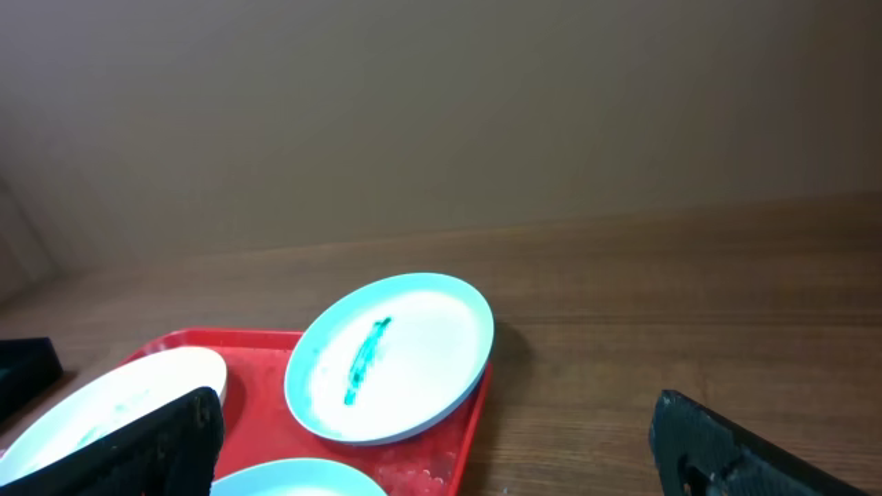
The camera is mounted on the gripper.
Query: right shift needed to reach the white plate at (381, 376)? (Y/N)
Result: N
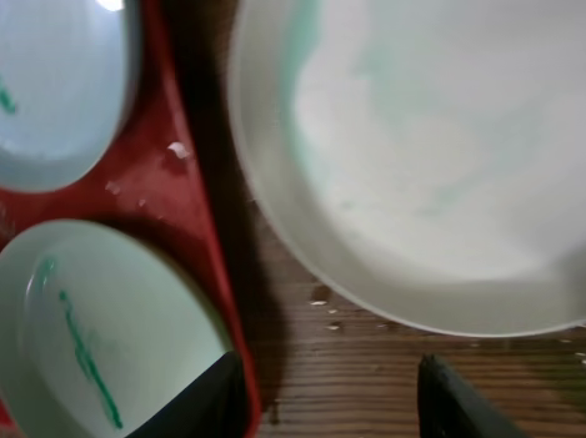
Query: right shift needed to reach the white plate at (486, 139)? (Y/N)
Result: Y
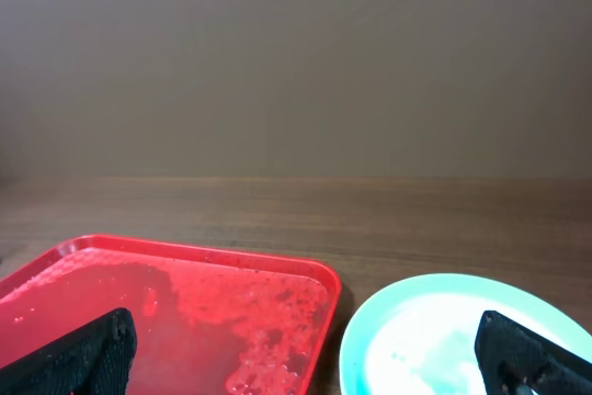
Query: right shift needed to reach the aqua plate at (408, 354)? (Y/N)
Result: Y
